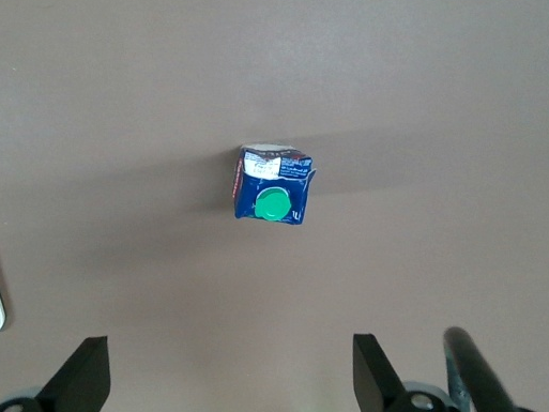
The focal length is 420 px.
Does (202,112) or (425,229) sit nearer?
(202,112)

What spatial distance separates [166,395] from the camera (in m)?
0.682

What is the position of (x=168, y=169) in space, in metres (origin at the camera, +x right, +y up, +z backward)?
(-0.152, 0.052, -0.585)

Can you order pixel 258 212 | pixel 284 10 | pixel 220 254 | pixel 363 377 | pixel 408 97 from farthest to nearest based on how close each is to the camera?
pixel 220 254
pixel 408 97
pixel 284 10
pixel 258 212
pixel 363 377

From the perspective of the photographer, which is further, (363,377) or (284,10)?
(284,10)

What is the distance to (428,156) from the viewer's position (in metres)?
0.595

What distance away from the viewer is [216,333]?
655 millimetres

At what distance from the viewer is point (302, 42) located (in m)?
0.547

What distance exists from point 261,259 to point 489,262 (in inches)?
13.62

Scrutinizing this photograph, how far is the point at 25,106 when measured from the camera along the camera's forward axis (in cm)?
55.4

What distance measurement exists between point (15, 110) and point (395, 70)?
1.731ft

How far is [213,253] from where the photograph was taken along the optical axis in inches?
24.42

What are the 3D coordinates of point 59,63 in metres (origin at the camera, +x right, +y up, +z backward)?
(-0.292, 0.193, -0.541)

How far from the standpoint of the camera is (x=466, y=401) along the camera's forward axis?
0.138 meters

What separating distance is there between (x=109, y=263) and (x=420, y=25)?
1.823ft

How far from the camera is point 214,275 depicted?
2.066 feet

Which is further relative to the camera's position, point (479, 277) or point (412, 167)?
point (479, 277)

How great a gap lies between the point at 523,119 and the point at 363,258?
0.298 meters

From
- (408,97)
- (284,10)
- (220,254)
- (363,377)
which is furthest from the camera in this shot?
(220,254)

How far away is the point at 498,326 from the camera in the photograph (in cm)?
67.0

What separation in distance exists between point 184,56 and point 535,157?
0.515 m

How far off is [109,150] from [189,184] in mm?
123

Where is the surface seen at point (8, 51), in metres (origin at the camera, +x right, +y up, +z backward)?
(-0.361, 0.208, -0.534)
